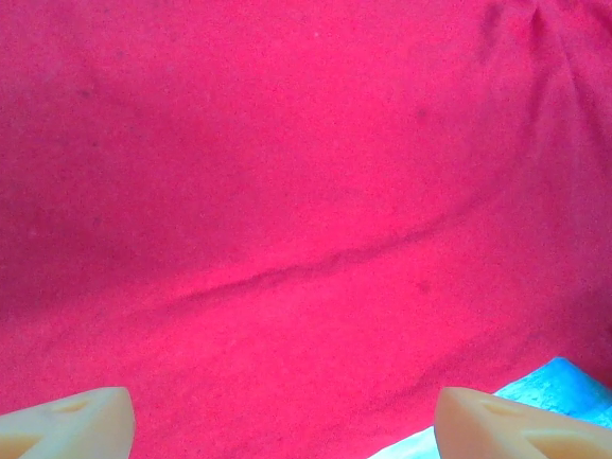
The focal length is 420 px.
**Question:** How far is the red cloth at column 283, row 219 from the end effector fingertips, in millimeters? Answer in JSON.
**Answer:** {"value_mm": 131}

